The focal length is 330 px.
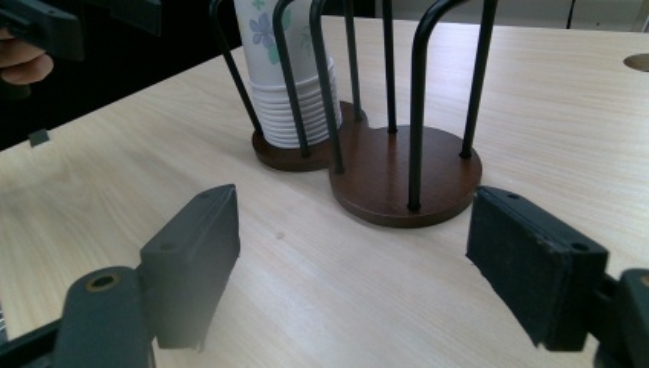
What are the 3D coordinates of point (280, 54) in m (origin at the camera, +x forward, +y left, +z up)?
(0.216, 0.027, 0.085)

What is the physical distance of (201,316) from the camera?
0.242ft

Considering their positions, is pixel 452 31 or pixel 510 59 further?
pixel 452 31

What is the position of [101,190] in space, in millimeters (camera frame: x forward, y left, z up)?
(301, 202, -6)

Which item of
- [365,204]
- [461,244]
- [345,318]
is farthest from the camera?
[365,204]

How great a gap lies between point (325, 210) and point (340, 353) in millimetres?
98

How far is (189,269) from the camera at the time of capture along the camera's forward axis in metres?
0.067

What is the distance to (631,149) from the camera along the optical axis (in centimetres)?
22.8

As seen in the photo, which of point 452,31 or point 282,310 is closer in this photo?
point 282,310

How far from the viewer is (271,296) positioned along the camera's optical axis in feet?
0.611

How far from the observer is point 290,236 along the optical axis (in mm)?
219

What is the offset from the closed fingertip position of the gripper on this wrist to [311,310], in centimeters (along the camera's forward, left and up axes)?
(6.3, 1.5, -5.8)

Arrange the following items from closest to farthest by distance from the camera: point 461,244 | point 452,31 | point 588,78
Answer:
point 461,244, point 588,78, point 452,31

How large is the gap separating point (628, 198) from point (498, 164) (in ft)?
0.241

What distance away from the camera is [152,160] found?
0.330 meters

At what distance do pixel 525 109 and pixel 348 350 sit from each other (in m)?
0.254

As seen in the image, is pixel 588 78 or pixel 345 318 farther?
pixel 588 78

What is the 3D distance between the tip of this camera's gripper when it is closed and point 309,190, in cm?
14.0

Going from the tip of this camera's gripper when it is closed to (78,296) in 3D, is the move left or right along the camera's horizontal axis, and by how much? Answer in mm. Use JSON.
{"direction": "left", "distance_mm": 53}

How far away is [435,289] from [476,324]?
0.98 inches

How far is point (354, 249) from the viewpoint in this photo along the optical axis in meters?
0.202

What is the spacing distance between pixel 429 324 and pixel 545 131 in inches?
7.61

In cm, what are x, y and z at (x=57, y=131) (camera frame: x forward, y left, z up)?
(43.3, 34.9, 7.1)

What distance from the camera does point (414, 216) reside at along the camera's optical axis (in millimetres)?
201

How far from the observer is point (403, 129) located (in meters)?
0.275

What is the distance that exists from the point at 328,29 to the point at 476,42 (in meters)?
0.253

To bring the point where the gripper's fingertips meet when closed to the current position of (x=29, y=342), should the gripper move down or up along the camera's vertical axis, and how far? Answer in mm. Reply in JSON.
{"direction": "down", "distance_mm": 18}
